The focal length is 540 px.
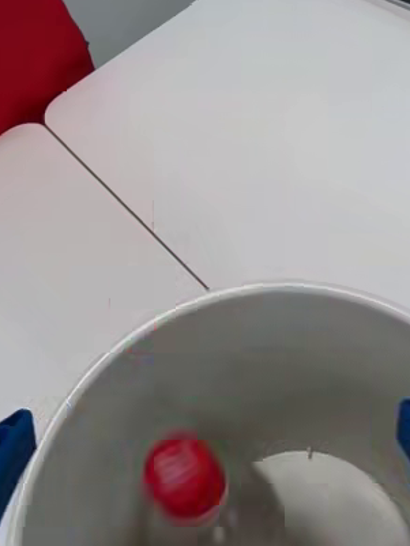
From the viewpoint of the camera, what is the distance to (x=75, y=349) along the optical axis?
505 millimetres

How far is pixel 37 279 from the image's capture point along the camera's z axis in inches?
21.81

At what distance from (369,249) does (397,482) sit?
21.7 centimetres

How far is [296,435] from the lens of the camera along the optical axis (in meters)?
0.371

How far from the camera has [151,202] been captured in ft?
1.887

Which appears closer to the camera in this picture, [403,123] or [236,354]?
[236,354]

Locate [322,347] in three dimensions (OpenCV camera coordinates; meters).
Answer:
(0.060, 0.038, 0.273)

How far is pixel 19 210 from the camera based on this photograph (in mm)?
608

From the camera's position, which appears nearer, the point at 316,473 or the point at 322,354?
the point at 322,354

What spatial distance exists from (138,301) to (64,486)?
0.286 metres

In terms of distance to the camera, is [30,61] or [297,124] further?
[30,61]

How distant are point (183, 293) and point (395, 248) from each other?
7.93 inches

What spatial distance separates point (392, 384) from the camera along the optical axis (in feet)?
0.874

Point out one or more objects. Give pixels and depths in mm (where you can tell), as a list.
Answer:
- bottle (219, 538)
- gray bin (97, 376): 243 mm

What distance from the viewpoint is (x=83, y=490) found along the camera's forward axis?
25.2 centimetres

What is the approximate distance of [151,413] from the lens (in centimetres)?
28.5

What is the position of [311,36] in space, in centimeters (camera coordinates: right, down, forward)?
(13.2, -29.6, 66.1)

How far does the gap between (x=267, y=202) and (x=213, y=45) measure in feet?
0.886
